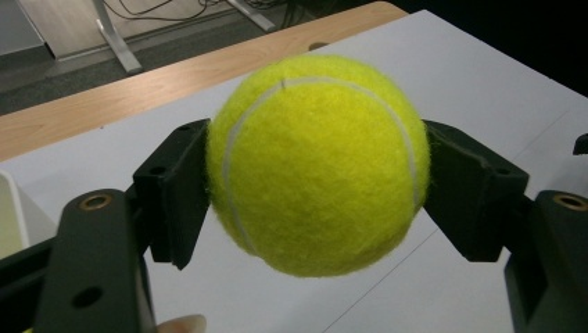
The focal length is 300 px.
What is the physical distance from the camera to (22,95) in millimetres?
1308

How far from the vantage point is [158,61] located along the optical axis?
5.093ft

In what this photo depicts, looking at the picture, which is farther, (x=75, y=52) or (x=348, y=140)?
(x=75, y=52)

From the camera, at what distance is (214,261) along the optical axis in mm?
253

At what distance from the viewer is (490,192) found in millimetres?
76

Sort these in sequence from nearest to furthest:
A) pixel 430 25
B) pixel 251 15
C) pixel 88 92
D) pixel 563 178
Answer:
pixel 563 178 < pixel 88 92 < pixel 430 25 < pixel 251 15

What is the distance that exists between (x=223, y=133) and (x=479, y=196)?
2.81 inches

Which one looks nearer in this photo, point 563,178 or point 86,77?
point 563,178

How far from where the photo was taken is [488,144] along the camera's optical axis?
1.230 ft

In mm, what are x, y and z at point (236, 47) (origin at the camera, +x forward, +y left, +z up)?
(489, 94, 193)

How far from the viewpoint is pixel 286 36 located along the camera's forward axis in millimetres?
526

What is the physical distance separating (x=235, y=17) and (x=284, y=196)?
212.0cm

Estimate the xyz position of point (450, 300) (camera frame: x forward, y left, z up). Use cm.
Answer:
(25.3, -13.2, -11.3)

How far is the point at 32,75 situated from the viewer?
1.39 metres

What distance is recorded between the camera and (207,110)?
1.197 ft

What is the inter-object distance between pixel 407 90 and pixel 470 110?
9.0 cm

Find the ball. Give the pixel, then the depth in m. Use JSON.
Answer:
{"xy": [316, 163], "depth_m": 0.076}

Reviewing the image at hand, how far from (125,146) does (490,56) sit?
56.7 cm
